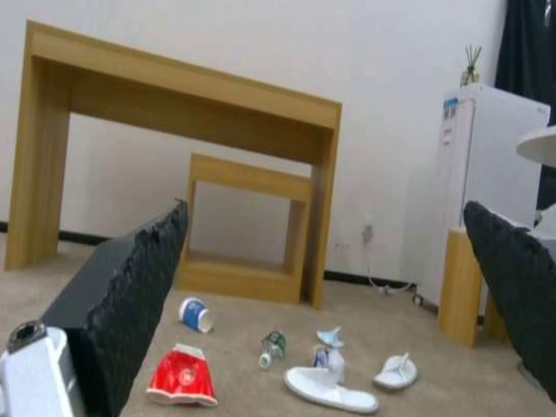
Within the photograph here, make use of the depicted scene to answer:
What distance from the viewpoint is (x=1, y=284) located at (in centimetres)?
133.2

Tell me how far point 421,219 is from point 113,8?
92.69 inches

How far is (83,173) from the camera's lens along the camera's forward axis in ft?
7.025

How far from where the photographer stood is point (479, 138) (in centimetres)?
185.4

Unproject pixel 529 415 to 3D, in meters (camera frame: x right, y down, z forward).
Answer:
(0.831, 0.512, 1.040)

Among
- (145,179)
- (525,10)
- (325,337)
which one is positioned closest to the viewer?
(325,337)

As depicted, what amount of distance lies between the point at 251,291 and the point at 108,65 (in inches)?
39.61

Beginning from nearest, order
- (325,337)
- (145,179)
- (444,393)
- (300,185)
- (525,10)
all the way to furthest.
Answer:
1. (444,393)
2. (325,337)
3. (300,185)
4. (145,179)
5. (525,10)

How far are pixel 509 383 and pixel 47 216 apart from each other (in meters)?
2.171

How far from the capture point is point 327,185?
1707 mm

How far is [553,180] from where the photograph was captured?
2.667 meters

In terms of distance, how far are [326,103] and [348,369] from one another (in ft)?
3.222

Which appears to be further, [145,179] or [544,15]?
[544,15]

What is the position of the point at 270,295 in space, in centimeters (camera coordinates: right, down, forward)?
(-3.5, 32.8, 169.4)

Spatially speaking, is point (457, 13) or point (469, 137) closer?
point (469, 137)

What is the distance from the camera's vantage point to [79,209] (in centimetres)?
214.0

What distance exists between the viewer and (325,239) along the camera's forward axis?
170.5cm

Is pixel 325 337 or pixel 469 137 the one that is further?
pixel 469 137

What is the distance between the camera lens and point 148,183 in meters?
2.206

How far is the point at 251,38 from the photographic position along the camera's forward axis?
7.468ft

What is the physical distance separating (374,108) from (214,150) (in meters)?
1.165

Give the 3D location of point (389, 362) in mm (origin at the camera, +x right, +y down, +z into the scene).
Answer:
(405, 418, 1183)

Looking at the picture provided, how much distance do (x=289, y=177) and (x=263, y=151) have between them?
0.355 metres
